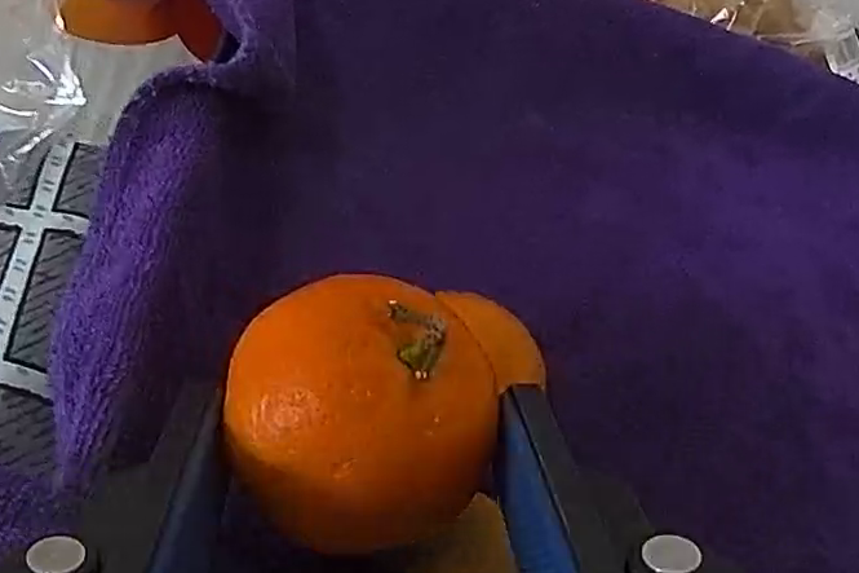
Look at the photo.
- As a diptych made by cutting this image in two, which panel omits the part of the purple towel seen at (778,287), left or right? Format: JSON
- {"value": "left"}
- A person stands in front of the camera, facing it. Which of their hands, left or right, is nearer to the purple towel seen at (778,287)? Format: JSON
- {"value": "left"}
